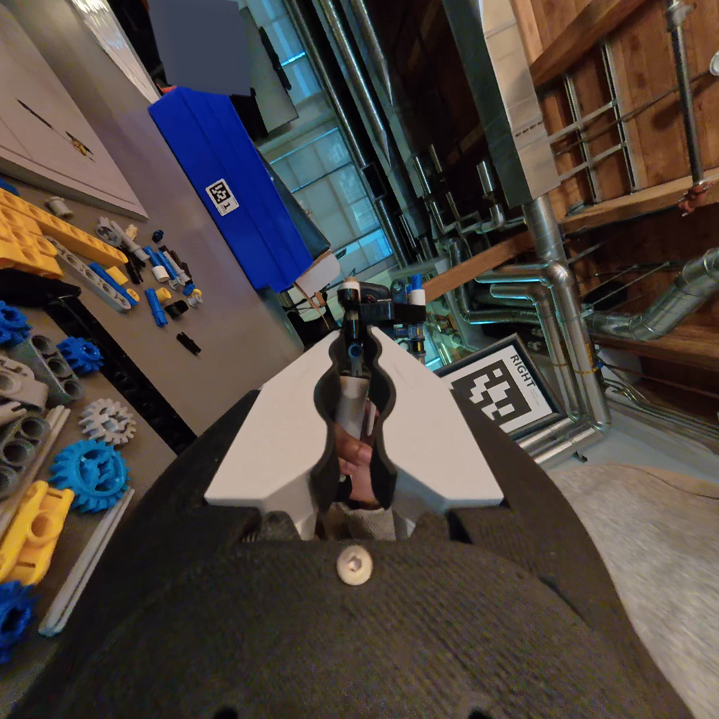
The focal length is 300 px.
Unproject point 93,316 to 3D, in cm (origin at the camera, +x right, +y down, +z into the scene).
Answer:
(-10.4, -1.7, 11.8)

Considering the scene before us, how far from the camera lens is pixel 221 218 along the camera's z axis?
44.1 centimetres

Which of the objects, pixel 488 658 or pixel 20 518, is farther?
pixel 20 518

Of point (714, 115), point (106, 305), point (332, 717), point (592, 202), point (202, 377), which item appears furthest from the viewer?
point (592, 202)

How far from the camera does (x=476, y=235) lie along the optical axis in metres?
4.050

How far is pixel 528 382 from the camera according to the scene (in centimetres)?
78.8

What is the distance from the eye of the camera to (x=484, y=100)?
2354 millimetres

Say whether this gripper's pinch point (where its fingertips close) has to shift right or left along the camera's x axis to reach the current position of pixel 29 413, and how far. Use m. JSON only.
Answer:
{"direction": "left", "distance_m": 0.092}

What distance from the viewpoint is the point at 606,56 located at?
7.143 ft

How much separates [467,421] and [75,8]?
56.8 cm

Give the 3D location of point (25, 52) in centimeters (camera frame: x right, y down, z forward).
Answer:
(-19.4, -17.9, 17.6)

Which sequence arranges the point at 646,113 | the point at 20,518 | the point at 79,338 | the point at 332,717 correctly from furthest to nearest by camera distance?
the point at 646,113 > the point at 79,338 > the point at 20,518 > the point at 332,717

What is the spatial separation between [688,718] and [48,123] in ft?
0.973

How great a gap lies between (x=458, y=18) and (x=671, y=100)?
157.4cm

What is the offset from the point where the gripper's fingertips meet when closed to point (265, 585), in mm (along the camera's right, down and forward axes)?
(-15, 50, -105)

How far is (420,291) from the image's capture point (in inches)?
5.80

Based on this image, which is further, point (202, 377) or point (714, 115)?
point (714, 115)

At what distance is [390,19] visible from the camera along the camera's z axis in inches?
147.04

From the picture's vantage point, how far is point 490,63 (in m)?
2.157

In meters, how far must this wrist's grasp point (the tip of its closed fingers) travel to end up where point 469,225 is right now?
4.582

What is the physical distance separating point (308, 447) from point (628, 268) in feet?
12.086

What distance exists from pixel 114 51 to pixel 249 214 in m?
0.241

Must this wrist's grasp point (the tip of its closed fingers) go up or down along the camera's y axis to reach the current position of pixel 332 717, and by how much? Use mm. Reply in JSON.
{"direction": "down", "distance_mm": 58}

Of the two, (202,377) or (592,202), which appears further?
(592,202)

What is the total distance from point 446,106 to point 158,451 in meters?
4.875

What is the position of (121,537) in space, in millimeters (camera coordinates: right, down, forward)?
(-45, 34, 58)

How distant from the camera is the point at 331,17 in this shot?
414.5 cm
